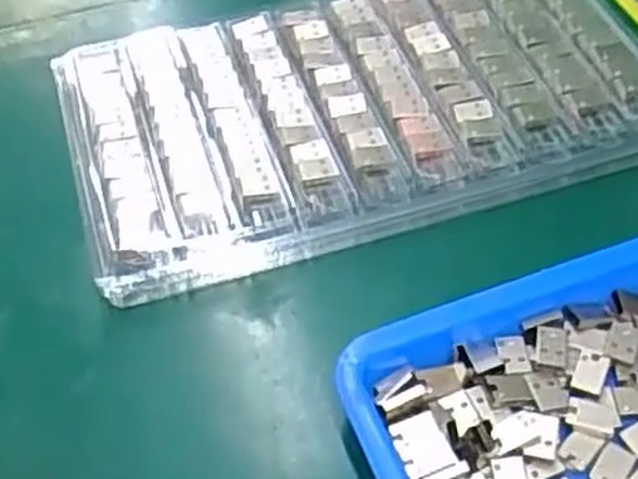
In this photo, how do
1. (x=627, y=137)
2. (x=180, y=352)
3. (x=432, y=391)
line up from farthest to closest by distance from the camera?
(x=627, y=137) > (x=180, y=352) > (x=432, y=391)

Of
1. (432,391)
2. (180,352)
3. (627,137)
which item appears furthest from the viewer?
(627,137)

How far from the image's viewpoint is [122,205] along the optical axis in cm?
41.0

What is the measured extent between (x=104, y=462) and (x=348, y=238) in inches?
5.61

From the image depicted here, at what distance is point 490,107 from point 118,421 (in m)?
0.23

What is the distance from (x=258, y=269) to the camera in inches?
16.04

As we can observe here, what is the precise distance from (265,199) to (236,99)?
0.07m

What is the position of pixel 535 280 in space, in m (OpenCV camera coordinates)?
(0.088, 0.017, 0.365)

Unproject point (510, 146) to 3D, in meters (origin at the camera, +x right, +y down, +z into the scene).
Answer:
(0.092, -0.045, 0.432)

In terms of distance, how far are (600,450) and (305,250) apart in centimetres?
15.2

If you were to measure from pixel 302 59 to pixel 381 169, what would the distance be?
8.8cm

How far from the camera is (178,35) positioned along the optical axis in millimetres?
484

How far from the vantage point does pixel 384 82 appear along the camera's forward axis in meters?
0.45

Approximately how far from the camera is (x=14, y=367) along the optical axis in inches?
15.07

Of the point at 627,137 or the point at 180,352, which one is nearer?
the point at 180,352

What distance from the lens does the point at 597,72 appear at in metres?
0.45

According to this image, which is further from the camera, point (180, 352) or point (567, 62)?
point (567, 62)

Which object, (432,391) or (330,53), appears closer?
(432,391)

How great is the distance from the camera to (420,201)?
413mm

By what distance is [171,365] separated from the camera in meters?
0.38

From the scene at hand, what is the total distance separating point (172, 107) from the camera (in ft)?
1.50

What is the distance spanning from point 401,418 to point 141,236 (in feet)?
0.46

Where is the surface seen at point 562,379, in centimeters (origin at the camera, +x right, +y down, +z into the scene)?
(9.5, 5.5, 35.3)
